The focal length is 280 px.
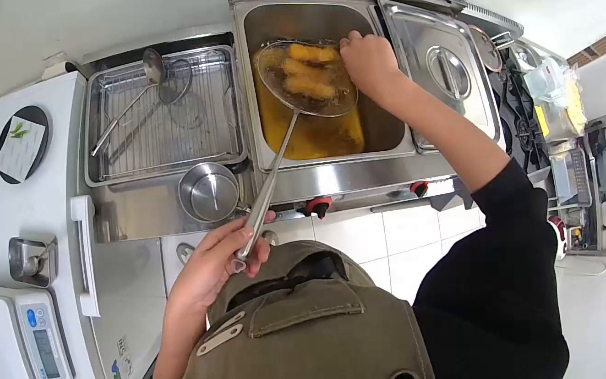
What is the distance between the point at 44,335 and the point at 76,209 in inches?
12.23

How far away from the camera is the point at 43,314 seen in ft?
1.175

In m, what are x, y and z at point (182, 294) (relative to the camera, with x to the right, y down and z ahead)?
(-0.128, 0.116, 0.270)

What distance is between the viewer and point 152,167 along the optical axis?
0.641 metres

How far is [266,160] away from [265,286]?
0.693 ft

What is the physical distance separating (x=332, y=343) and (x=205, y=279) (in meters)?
0.149

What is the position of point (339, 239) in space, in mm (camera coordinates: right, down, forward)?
(190, 258, 1432)

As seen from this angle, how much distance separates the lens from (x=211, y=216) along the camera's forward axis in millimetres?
670

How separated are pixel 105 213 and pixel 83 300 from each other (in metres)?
0.239

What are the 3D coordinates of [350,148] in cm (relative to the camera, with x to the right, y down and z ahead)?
(9.7, -8.4, 56.2)

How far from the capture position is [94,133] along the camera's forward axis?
0.562 m

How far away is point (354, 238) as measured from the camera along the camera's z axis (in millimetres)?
1464

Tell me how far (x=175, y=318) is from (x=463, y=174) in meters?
0.384

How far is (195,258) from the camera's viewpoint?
11.06 inches

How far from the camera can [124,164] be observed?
0.630 metres

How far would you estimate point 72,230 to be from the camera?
46.9 centimetres

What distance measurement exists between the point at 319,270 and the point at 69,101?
2.237 ft

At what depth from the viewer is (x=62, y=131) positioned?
0.462 m
